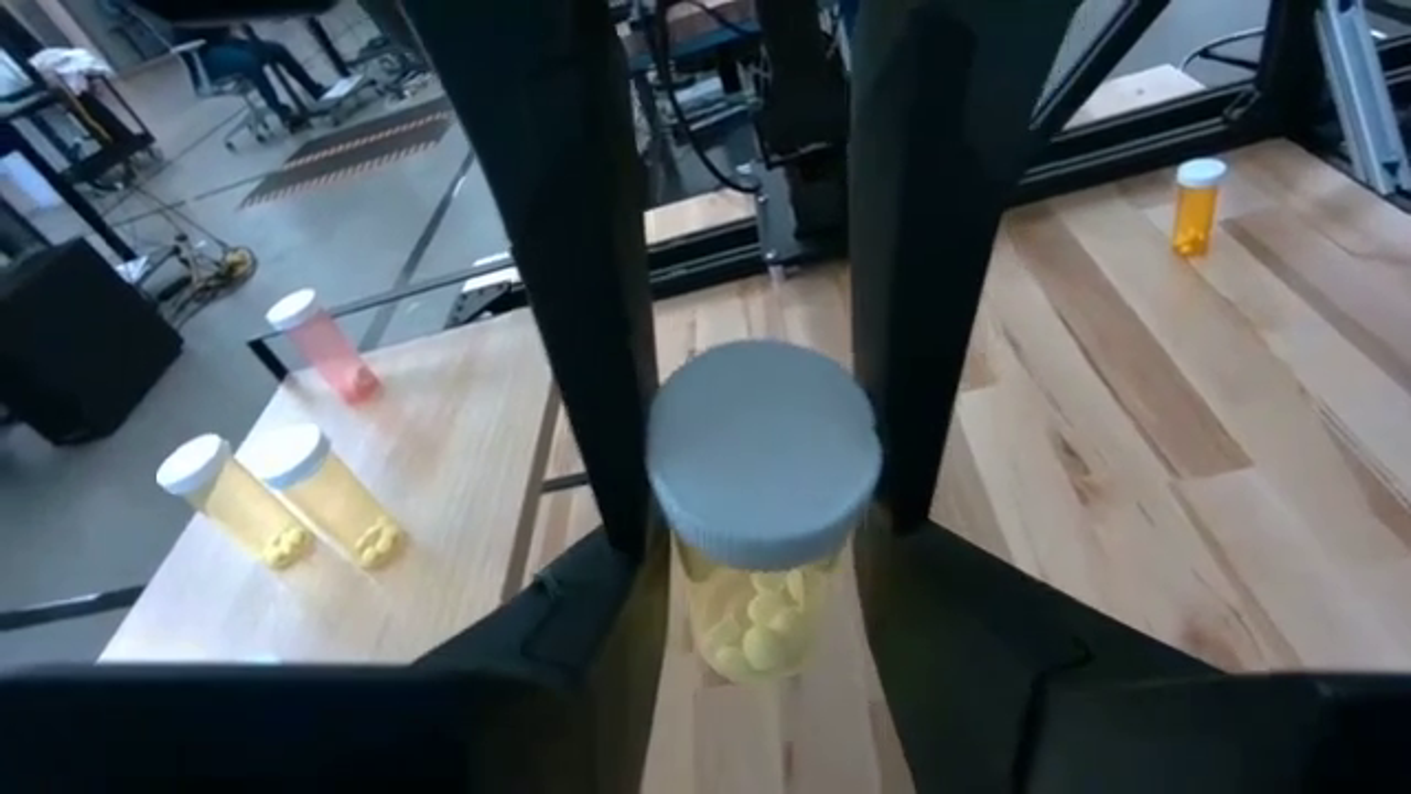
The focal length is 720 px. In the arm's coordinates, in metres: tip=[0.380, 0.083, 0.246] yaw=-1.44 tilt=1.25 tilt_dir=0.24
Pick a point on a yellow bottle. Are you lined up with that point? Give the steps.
Yellow bottle: at (759, 519)
Going straight down, the gripper lands at: (776, 527)
Offset right in the picture ≈ 0.003 m
Offset up in the picture ≈ -0.021 m
Picture right, in the arm's axes = (cos(yaw), sin(yaw)) = (cos(-1.44), sin(-1.44)) = (0.130, -0.991)
Picture up, in the arm's axes = (-sin(yaw), cos(yaw)) = (0.991, 0.130)
Move = offset right × picture right + offset up × picture up = 0.003 × (0.130, -0.991) + (-0.021) × (0.991, 0.130) = (-0.020, -0.006) m
New position = tip + move = (0.380, 0.083) + (-0.020, -0.006) = (0.360, 0.077) m
Distance to move = √((-0.020)² + (-0.006)²) = 0.021 m
Lined up (within 0.02 m)? 0.021 ≥ 0.02, so no
